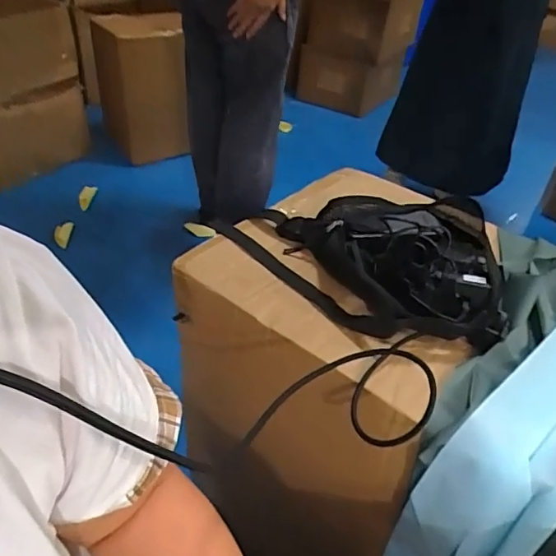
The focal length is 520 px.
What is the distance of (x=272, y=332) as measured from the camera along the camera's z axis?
580mm

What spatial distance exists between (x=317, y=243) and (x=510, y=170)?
1.656 metres

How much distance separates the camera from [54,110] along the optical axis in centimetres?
166.5

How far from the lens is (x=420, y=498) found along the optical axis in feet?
1.616

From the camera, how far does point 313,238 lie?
0.694 m

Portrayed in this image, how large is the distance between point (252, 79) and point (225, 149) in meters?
0.301

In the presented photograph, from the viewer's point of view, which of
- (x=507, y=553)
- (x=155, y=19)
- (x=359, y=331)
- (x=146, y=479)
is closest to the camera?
(x=146, y=479)

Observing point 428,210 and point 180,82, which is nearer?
point 428,210

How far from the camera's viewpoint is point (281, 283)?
2.098 feet

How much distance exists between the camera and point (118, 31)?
5.217ft

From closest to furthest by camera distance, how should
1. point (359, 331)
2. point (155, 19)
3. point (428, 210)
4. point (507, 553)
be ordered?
point (507, 553) → point (359, 331) → point (428, 210) → point (155, 19)

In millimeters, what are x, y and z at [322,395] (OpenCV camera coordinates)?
(48, 127, 561)

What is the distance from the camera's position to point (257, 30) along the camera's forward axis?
3.689 ft

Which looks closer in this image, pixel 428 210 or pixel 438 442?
pixel 438 442

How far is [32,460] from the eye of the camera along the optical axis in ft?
0.741

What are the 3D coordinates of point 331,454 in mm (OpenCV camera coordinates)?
(60, 198, 582)

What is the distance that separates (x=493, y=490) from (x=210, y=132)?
1318 mm

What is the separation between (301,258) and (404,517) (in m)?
0.332

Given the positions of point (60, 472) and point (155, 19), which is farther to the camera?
point (155, 19)

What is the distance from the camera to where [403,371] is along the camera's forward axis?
0.550m

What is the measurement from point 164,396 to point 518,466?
1.068ft

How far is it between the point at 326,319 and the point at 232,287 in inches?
4.64

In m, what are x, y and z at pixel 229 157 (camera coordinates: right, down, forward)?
(-0.143, -0.357, 1.537)
